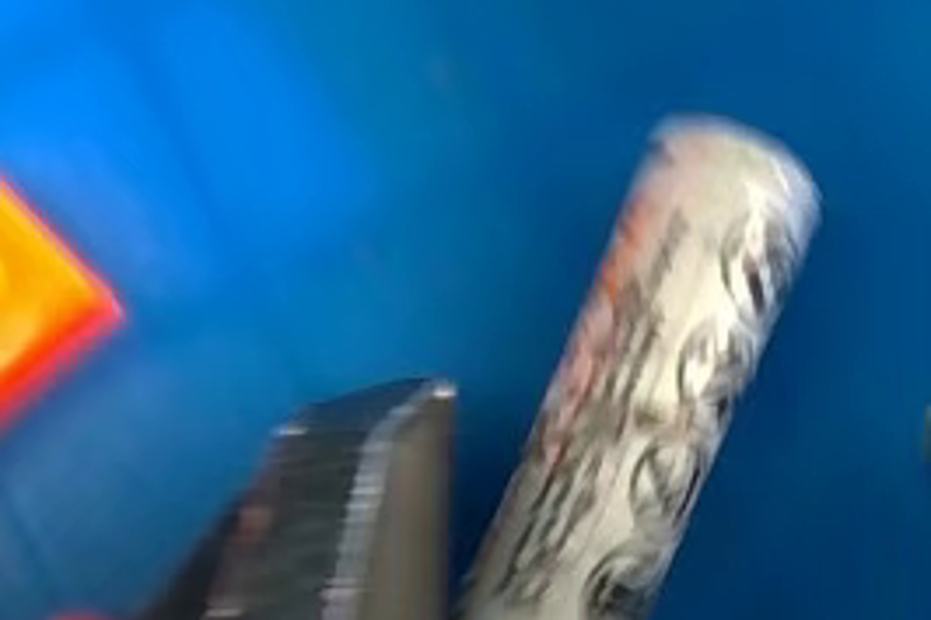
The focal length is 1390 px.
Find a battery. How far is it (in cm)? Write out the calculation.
Pixel: (722, 211)
Edge pixels: (542, 400), (703, 468)
Size in pixels = sqrt((703 - 542)**2 + (468 - 400)**2) = 175 px
Real size ~ 1.5 cm
Depth = focal length * real size / size in pixels = 1390 * 1.5 / 175 = 11.9 cm
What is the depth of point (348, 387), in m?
0.126
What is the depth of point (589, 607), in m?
0.112
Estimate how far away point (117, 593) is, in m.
0.121
